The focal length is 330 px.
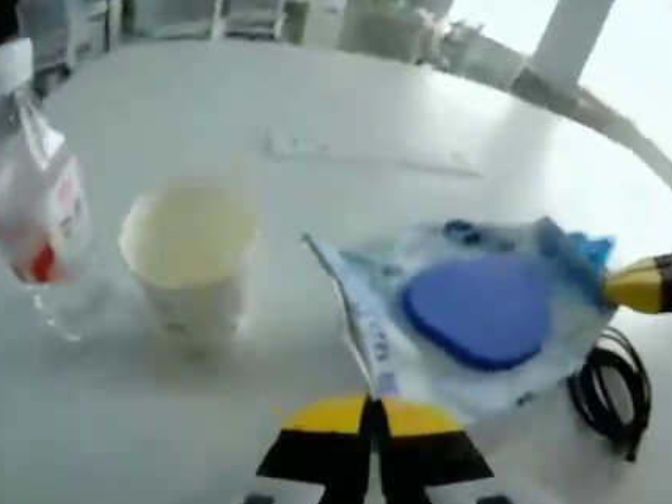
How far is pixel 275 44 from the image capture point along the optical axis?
737mm

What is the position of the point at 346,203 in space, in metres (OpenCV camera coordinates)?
(0.009, -0.046, 0.316)

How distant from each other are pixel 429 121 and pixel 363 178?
25.8cm

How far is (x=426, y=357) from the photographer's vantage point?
0.506 ft

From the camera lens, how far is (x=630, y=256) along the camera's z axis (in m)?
0.39

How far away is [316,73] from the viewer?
1.959ft

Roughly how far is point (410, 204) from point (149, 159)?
284 millimetres

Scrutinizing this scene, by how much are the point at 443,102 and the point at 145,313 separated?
67.6 centimetres

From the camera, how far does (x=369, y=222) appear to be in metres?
0.30

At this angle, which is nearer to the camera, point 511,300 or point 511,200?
point 511,300

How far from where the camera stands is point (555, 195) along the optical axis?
0.45 meters

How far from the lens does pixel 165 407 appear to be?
0.16 meters

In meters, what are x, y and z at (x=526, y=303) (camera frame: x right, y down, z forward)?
(0.118, 0.032, 0.182)

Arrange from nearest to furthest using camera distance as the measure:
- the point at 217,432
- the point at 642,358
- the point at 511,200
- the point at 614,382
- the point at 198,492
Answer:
the point at 198,492, the point at 217,432, the point at 614,382, the point at 642,358, the point at 511,200

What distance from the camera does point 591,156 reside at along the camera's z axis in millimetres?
748

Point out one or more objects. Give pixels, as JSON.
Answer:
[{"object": "white table", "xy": [88, 421]}]

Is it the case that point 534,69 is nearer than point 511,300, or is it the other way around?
point 511,300

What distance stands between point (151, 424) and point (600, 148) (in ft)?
4.60
